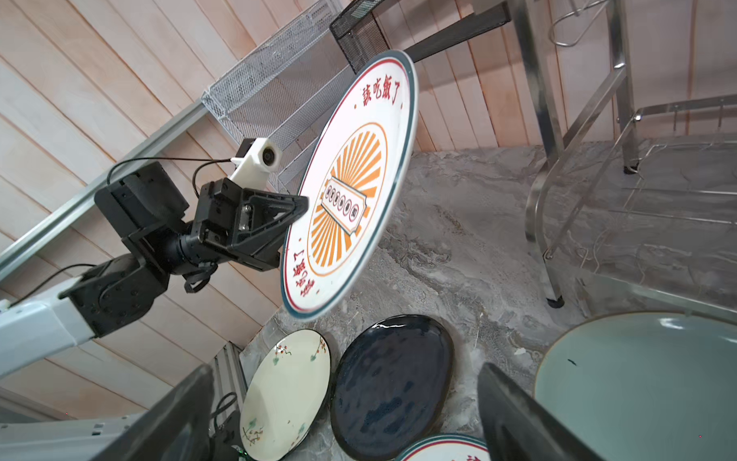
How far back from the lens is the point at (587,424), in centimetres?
About 26.9 cm from the camera.
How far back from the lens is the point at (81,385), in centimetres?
About 54.5 cm from the camera.
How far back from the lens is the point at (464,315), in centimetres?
About 40.9 cm from the camera.
